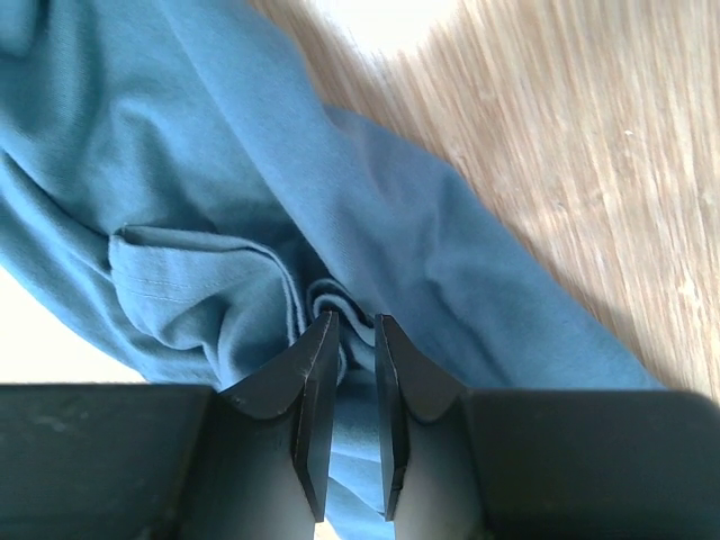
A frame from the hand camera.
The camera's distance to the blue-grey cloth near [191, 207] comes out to 175 millimeters.
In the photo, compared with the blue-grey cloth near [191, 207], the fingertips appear lower.
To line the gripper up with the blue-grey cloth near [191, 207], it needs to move 65 millimeters left.
